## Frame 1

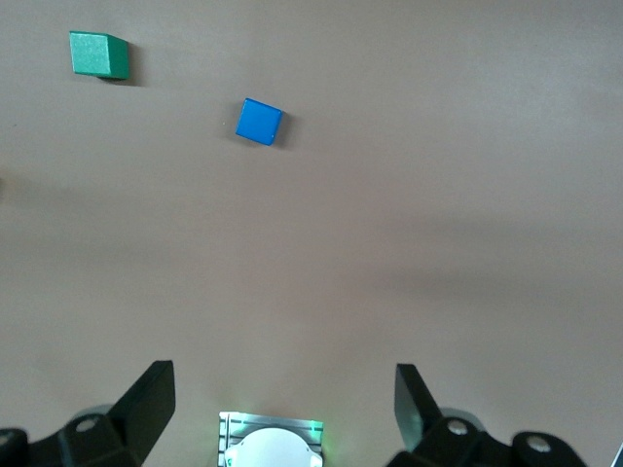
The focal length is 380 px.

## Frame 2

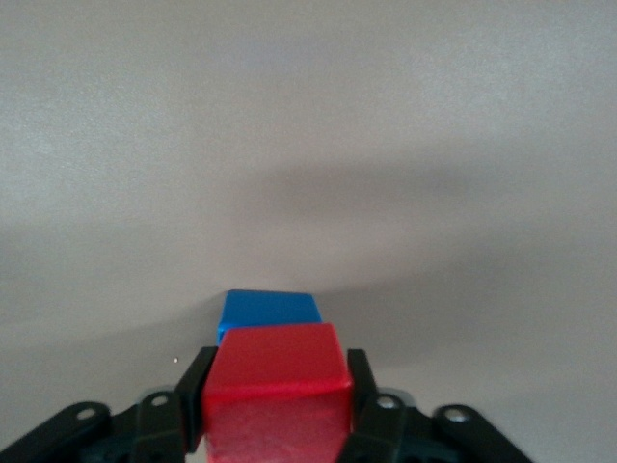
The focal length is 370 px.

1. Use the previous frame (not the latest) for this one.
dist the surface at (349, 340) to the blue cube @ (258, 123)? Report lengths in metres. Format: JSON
{"result_m": 0.391}
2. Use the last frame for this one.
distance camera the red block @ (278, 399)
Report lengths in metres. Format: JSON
{"result_m": 0.131}
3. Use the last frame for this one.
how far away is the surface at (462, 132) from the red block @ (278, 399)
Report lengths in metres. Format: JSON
{"result_m": 0.174}
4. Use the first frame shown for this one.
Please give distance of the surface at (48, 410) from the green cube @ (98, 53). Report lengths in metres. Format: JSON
{"result_m": 0.650}
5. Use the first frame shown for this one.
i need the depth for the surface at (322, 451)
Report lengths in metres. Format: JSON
{"result_m": 0.732}
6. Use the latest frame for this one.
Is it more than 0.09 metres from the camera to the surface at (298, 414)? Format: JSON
{"result": true}
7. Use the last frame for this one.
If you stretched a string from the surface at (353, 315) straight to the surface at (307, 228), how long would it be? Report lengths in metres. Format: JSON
{"result_m": 0.062}
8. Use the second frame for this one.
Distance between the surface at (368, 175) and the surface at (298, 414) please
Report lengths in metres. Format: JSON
{"result_m": 0.131}
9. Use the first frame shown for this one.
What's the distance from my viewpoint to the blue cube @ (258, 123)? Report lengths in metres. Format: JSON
{"result_m": 0.498}
